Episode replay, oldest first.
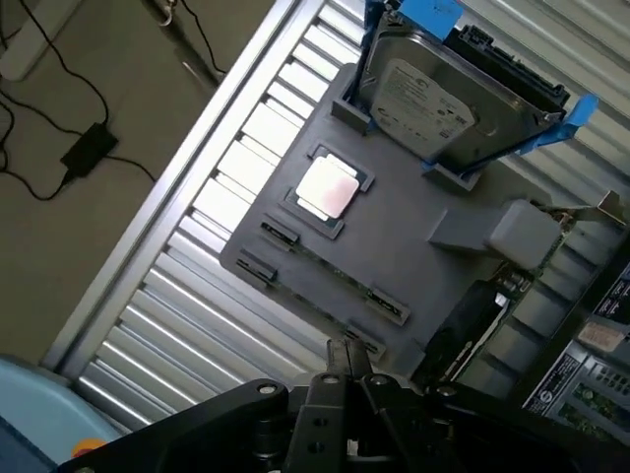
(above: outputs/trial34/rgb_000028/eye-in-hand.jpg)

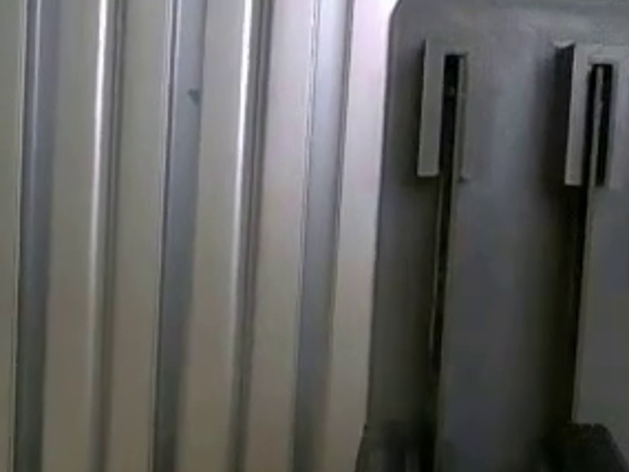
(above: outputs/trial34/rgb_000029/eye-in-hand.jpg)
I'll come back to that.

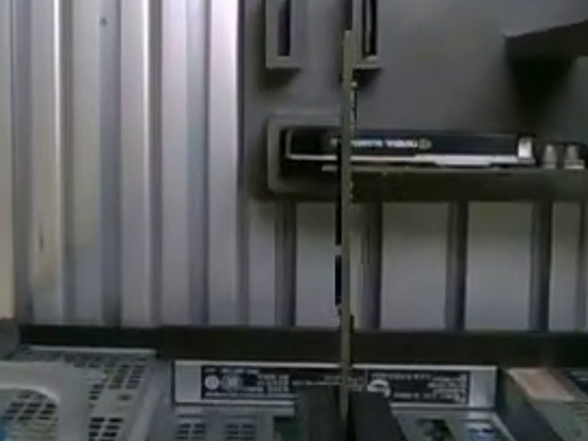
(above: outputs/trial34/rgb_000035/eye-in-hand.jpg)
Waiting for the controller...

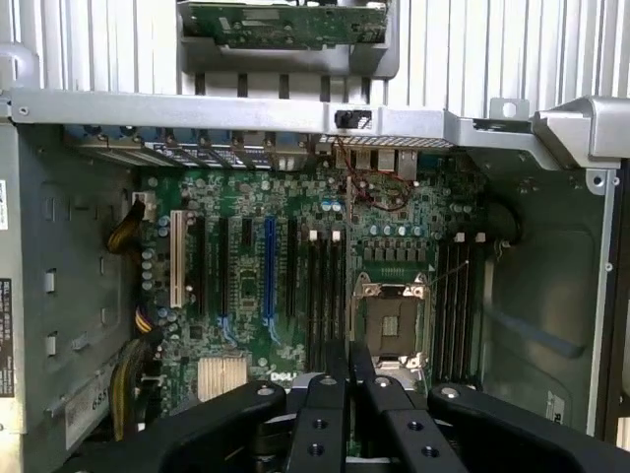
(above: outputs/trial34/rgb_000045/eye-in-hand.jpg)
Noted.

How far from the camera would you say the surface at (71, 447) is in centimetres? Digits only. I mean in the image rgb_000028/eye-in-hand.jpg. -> 31
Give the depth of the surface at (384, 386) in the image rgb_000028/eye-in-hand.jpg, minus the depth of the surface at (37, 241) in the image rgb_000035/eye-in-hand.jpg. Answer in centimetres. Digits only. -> -28
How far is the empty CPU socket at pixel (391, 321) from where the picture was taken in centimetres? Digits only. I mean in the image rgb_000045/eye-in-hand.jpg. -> 37
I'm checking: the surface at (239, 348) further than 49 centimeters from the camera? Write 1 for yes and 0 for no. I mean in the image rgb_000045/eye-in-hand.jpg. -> 0
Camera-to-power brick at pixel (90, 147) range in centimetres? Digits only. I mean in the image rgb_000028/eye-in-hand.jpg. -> 119
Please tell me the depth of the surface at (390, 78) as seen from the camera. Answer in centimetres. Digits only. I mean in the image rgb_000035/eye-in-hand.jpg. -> 37
